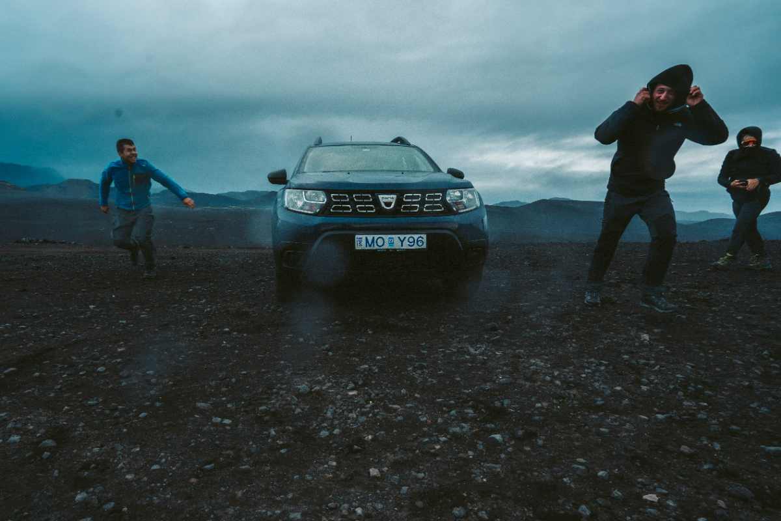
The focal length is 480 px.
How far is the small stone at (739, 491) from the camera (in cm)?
178.9
